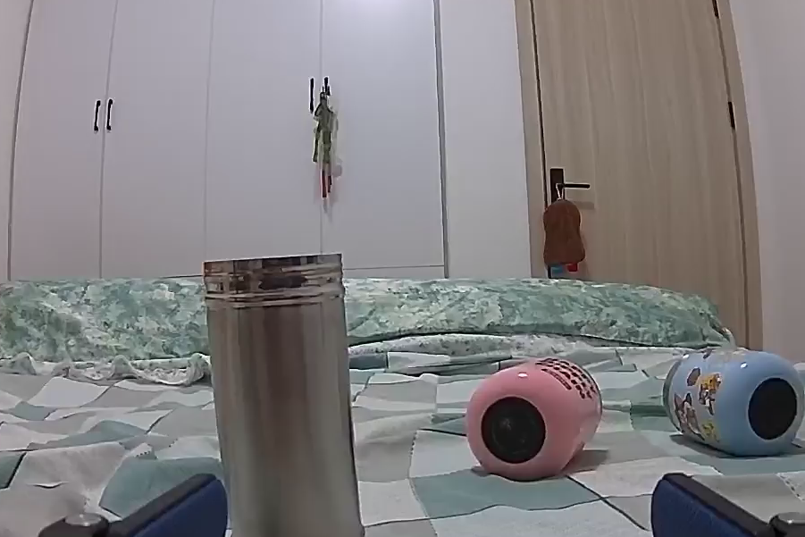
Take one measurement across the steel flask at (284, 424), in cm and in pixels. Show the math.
Real span ≈ 6.0 cm
Opposite edges: (217, 431), (351, 419)
Apparent span = √((351 − 217)² + (431 − 419)²) = 135 px
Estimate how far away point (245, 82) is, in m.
2.319
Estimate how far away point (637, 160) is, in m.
2.418
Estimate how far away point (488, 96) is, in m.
2.378
